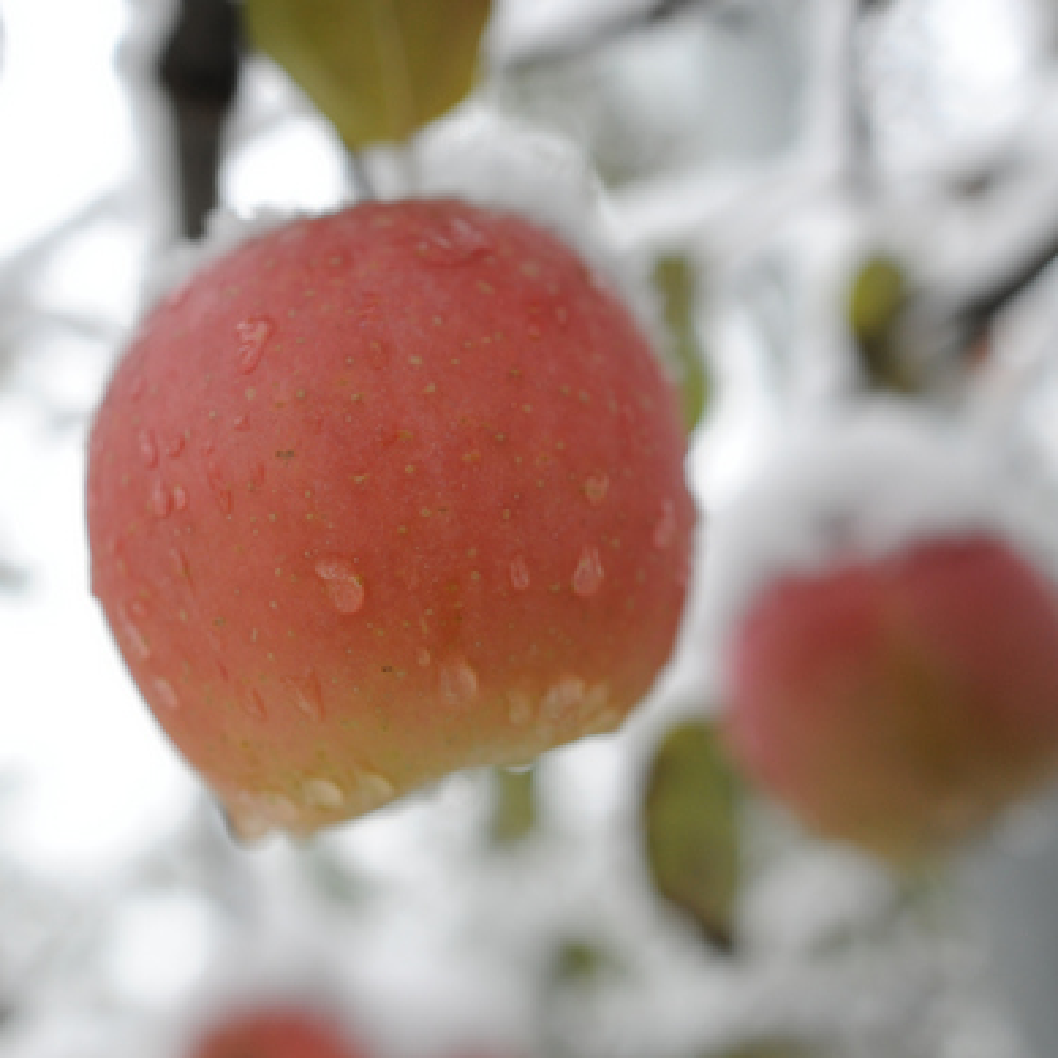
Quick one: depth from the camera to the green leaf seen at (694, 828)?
27.2 centimeters

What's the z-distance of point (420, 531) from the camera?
14.5 centimeters

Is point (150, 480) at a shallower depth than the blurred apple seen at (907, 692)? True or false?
true

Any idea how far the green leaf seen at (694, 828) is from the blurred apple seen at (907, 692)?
5.7 centimeters

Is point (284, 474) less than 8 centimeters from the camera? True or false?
false

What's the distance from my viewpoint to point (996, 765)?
28.5 centimeters

